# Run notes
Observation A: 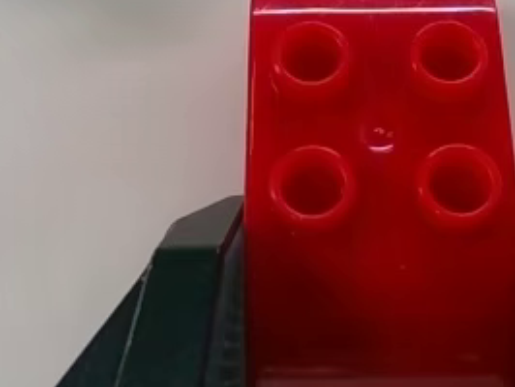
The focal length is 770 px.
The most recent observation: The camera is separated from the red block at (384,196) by 3.2 inches.
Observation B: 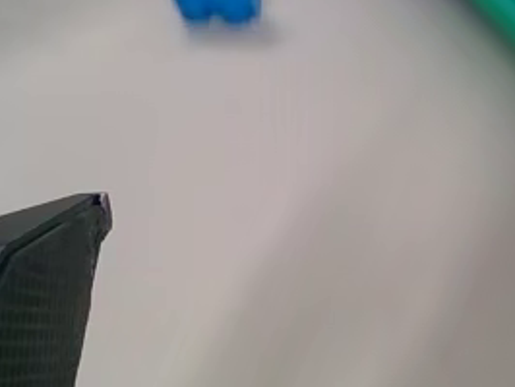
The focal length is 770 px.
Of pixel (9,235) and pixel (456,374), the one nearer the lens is pixel (9,235).
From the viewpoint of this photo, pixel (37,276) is 3.2 inches away.
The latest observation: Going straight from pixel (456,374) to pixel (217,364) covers 2.0 inches.
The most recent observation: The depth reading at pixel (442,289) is 7.0 inches.
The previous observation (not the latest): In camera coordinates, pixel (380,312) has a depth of 3.1 inches.
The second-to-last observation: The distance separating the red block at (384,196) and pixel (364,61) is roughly 0.7 inches.
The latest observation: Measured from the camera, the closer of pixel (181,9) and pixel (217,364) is pixel (217,364).
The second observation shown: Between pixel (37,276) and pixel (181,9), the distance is 8.6 inches.
